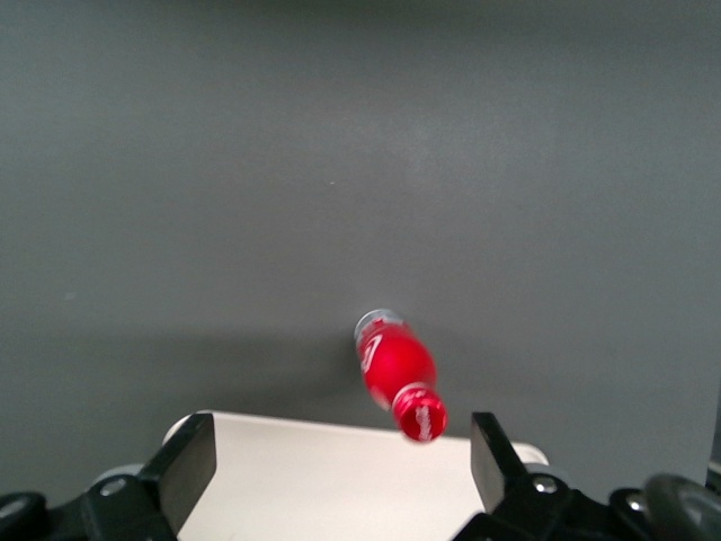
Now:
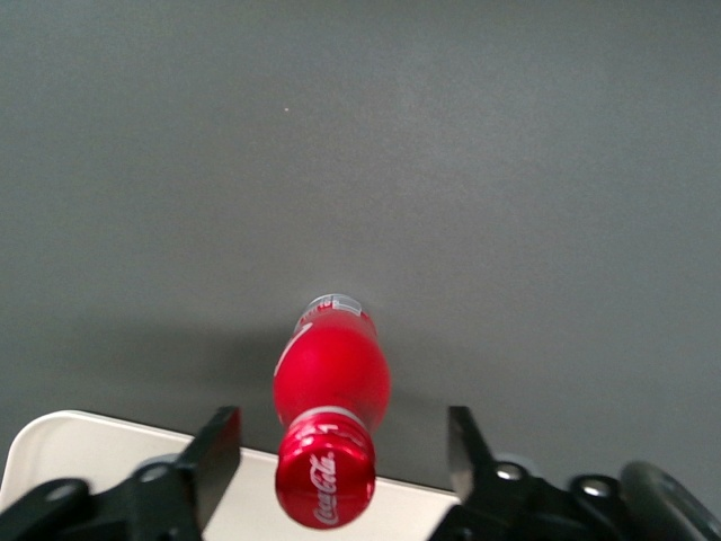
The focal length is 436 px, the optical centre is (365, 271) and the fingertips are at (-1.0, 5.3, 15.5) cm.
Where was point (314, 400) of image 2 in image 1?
[403, 382]
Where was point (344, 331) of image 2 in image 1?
[404, 339]
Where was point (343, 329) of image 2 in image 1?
[403, 338]
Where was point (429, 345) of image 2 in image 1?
[449, 337]
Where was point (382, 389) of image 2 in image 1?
[433, 371]
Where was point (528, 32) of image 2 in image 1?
[496, 109]
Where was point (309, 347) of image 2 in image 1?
[387, 352]
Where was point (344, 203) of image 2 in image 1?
[379, 244]
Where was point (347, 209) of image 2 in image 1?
[381, 248]
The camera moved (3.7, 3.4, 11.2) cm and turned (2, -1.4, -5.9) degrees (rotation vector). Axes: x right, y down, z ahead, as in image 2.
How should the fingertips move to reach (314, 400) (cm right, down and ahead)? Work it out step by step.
Match in image 1: (403, 382)
Lens distortion: small
Without the rotation = (403, 382) rotated by (-2, 1.4, 5.9) degrees = (402, 403)
Shift in x = 402 - 314 = 88 px
Pixels from centre = 402 - 365 = 37 px
Depth = (focal length * move right - pixels from centre * move ahead) / shift = (436 * 3.7 - 37 * 11.2) / 88 = (1613.2 - 414.4) / 88 = 1198.8 / 88 = 13.6 cm
Right of the camera = (x - centre x) * depth / focal length = (314 - 365) * 13.6 / 436 = -1.6 cm
Down from the camera = (y - centre y) * depth / focal length = (400 - 271) * 13.6 / 436 = 4.0 cm
Offset = (right, down, depth) - fingertips = (-1.6, 4.0, 13.6) - (-1.0, 5.3, 15.5) = (-0.6, -1.3, -1.9) cm
Between the fingers? maybe
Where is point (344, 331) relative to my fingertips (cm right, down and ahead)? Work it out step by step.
Match in image 1: (404, 339)
Lens distortion: small
Without the rotation = (404, 339) rotated by (-2, 1.4, 5.9) degrees = (407, 359)
Shift in x = 407 - 344 = 63 px
Pixels from centre = 407 - 365 = 42 px
Depth = (focal length * move right - pixels from centre * move ahead) / shift = (436 * 3.7 - 42 * 11.2) / 63 = (1613.2 - 470.4) / 63 = 1142.8 / 63 = 18.1 cm
Right of the camera = (x - centre x) * depth / focal length = (344 - 365) * 18.1 / 436 = -0.9 cm
Down from the camera = (y - centre y) * depth / focal length = (331 - 271) * 18.1 / 436 = 2.5 cm
Offset = (right, down, depth) - fingertips = (-0.9, 2.5, 18.1) - (-1.0, 5.3, 15.5) = (0.1, -2.8, 2.6) cm
Between the fingers? no
